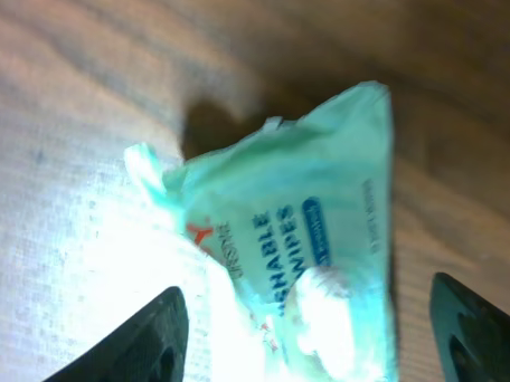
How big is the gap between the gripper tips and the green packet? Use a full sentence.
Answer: The distance separating the green packet from the fingertips is 0.031m.
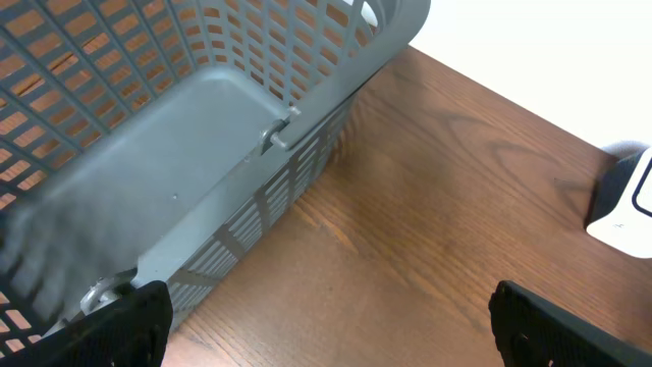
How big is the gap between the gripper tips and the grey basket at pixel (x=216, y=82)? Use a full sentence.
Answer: The distance separating the grey basket from the fingertips is 0.444m.
